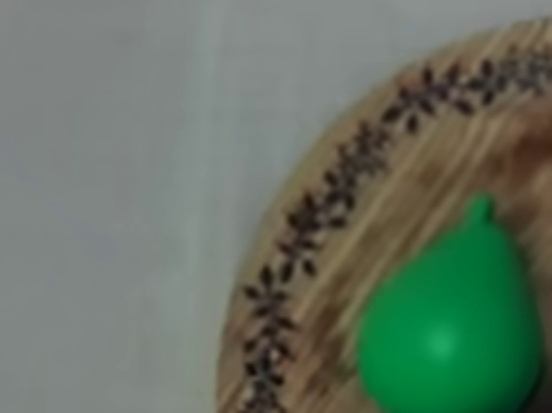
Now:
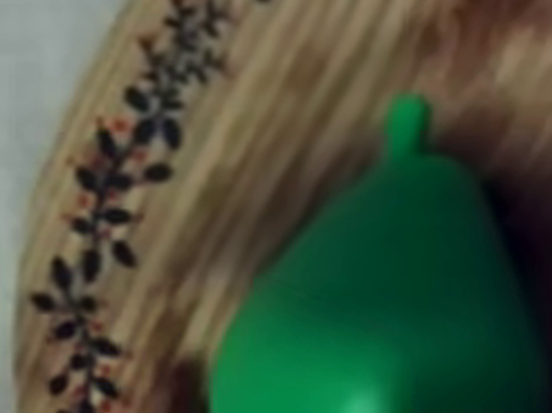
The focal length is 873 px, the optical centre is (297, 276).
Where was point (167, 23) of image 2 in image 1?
[355, 138]
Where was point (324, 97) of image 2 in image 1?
[437, 191]
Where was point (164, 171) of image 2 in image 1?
[341, 222]
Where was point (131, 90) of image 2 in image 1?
[328, 174]
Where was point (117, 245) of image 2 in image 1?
[306, 262]
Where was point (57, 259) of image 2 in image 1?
[265, 267]
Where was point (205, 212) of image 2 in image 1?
[361, 248]
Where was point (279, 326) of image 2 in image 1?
[406, 288]
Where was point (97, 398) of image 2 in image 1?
[274, 355]
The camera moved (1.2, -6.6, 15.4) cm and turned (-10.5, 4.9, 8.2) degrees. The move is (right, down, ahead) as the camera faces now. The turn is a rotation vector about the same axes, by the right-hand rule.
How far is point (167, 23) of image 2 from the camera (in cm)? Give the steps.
In image 1: (355, 138)
Lens distortion: too large to triangulate
Depth by eye ≈ 20.7 cm
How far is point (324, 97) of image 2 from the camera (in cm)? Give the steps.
In image 1: (437, 191)
Lens distortion: small
With the camera's turn undone = (437, 191) rotated by (10.5, -4.9, -8.2) degrees = (340, 12)
Shift in y = 12 - 97 = -85 px
Pixels from centre = 12 - 276 = -264 px
Depth = (focal length × move down - pixels from centre × move ahead) / shift = (873 × (-6.6) - (-264) × 15.4) / (-85) = (-5761.8 - (-4065.6)) / (-85) = -1696.2 / (-85) = 20.0 cm
